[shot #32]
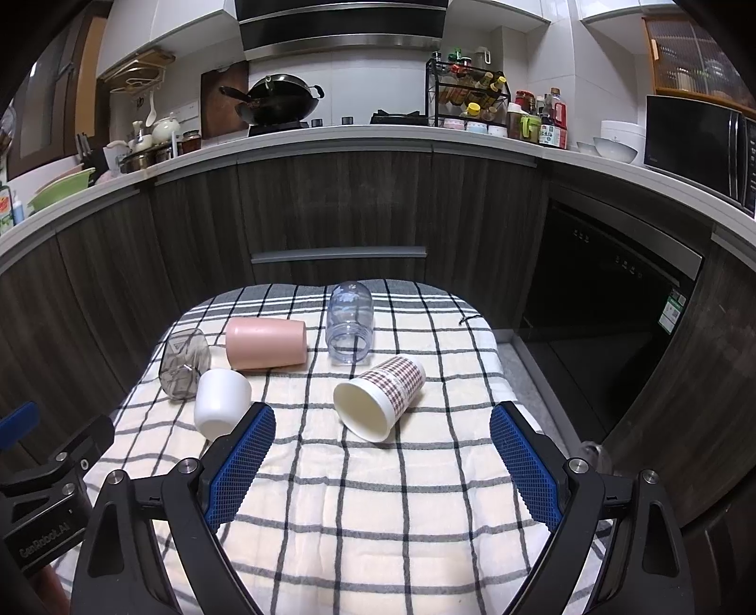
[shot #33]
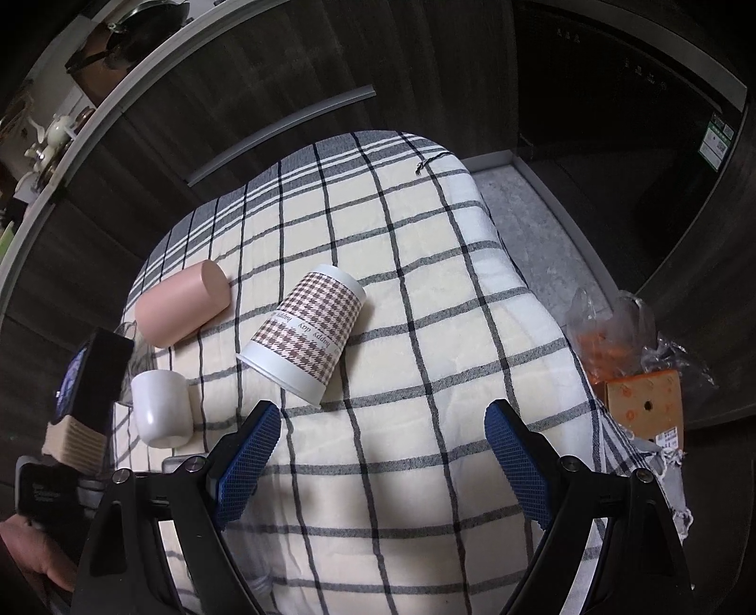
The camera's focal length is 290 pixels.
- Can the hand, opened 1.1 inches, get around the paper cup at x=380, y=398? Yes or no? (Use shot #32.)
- no
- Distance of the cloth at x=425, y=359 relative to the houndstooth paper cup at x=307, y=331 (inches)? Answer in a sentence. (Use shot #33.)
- The distance separating the houndstooth paper cup at x=307, y=331 and the cloth at x=425, y=359 is roughly 3 inches.
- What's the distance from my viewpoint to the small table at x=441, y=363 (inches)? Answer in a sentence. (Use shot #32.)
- The distance from the camera to the small table at x=441, y=363 is 16 inches.
